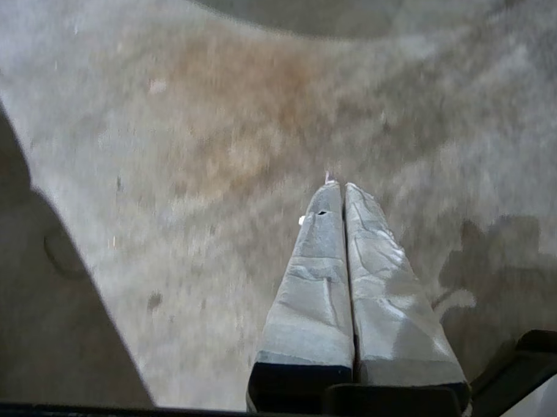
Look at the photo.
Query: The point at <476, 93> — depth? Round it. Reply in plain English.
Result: The camera sees the point at <476, 93> at a depth of 24 inches.
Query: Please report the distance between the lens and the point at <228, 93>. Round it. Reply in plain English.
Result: The point at <228, 93> sits 25 inches from the camera.
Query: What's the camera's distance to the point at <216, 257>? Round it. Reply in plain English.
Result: In this image, the depth of the point at <216, 257> is roughly 24 inches.
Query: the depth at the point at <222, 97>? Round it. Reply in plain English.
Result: The distance from the camera to the point at <222, 97> is 25 inches.
